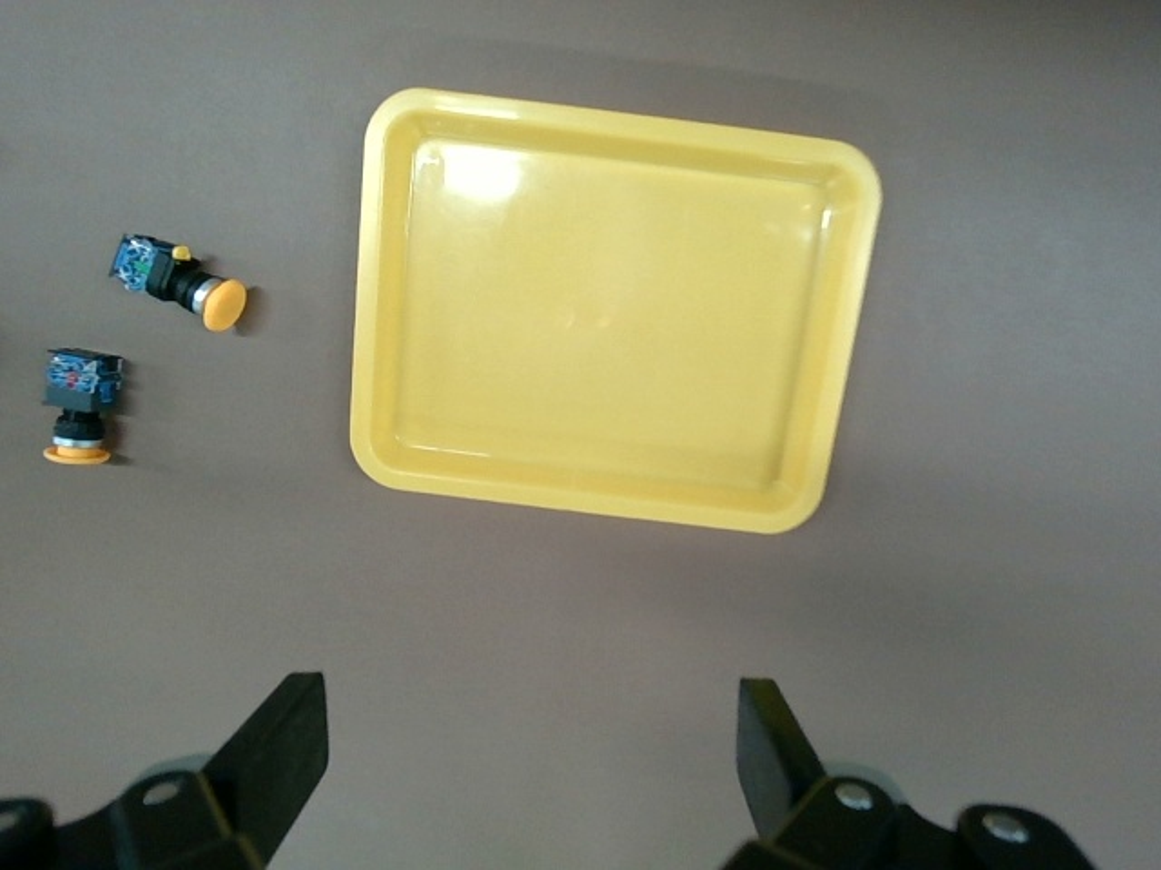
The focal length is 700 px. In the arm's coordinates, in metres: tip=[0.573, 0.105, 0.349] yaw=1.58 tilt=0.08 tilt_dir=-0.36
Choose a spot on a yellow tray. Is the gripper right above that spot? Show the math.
Yellow tray: pixel (608, 307)
Going straight down, the gripper lands at: (579, 427)
Gap right in the picture: about 0.022 m
Gap up in the picture: about 0.086 m
Picture right, in the arm's axes = (cos(yaw), sin(yaw)) = (cos(1.58), sin(1.58)) = (-0.009, 1.000)
Picture up, in the arm's axes = (-sin(yaw), cos(yaw)) = (-1.000, -0.009)
Move = gap right * picture right + gap up * picture up = 0.022 * (-0.009, 1.000) + 0.086 * (-1.000, -0.009) = (-0.086, 0.021) m
Goal = tip + move = (0.573, 0.105) + (-0.086, 0.021) = (0.487, 0.126) m
Distance to move = sqrt((-0.086)^2 + 0.021^2) = 0.089 m
Lined up (within 0.02 m)? 0.089 >= 0.02, so no
